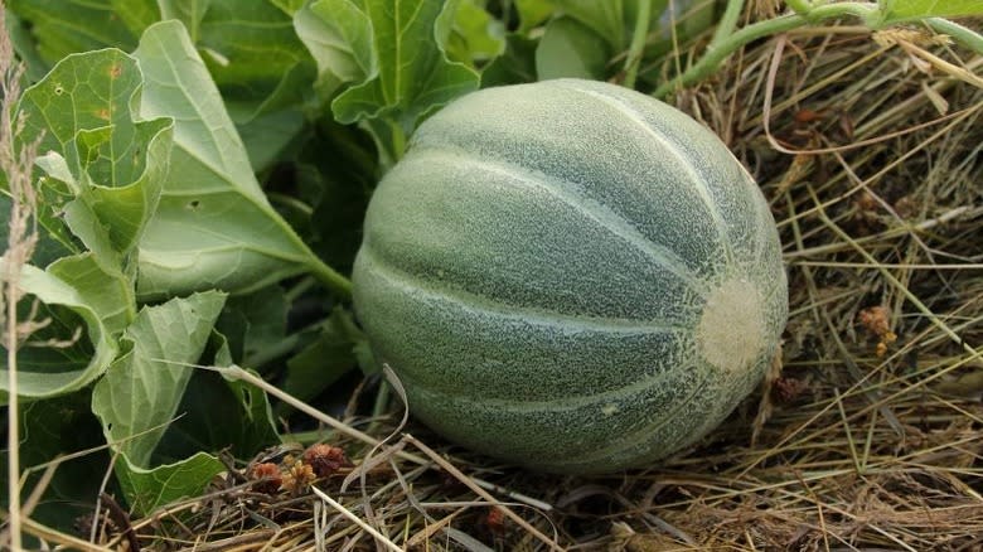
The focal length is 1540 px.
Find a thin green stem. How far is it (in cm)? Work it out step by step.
Location: (727, 51)
Endpoints: (652, 93), (800, 15)
Size in pixels = √((800 - 652)² + (93 - 15)²) = 167 px
Actual size ≈ 7.4 cm
Depth = focal length · actual size / size in pixels = 1540 · 7.4 / 167 = 68.2 cm
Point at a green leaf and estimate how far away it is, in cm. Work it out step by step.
Location: (209, 188)
Endpoints: (156, 24), (242, 291)
Size in pixels = √((242 - 156)² + (291 - 24)²) = 281 px
Actual size ≈ 12.0 cm
Depth = focal length · actual size / size in pixels = 1540 · 12.0 / 281 = 65.8 cm
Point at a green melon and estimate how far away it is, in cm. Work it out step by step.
Location: (569, 276)
Endpoints: (368, 231), (784, 322)
Size in pixels = √((784 - 368)² + (322 - 231)²) = 426 px
Actual size ≈ 16.3 cm
Depth = focal length · actual size / size in pixels = 1540 · 16.3 / 426 = 58.9 cm
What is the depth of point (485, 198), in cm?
59.2
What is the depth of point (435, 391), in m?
0.61
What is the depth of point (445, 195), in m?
0.60
